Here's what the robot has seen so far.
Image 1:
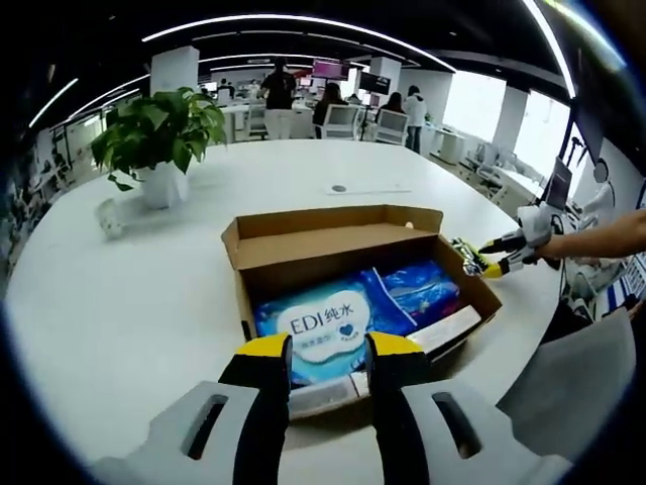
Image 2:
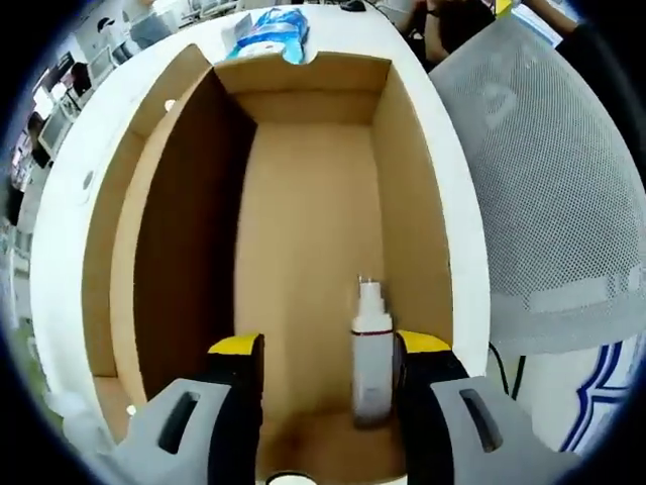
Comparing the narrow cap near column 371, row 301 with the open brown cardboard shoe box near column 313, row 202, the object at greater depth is the open brown cardboard shoe box.
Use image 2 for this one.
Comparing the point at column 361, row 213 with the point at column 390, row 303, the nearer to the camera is the point at column 390, row 303.
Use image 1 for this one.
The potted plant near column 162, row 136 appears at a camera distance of 292 mm.
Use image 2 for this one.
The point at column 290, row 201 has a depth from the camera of 178 mm.
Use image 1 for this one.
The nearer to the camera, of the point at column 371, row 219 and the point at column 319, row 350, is the point at column 319, row 350.
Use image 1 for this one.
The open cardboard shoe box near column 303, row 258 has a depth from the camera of 231 mm.
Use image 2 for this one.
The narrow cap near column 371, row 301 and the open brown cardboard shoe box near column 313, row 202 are 94 mm apart.
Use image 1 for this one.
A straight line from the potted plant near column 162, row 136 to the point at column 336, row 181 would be 484 mm long.
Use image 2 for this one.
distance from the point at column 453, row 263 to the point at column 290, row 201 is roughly 162 mm
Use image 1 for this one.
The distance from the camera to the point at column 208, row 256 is 332 mm.
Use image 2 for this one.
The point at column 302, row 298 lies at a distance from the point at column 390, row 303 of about 69 mm.
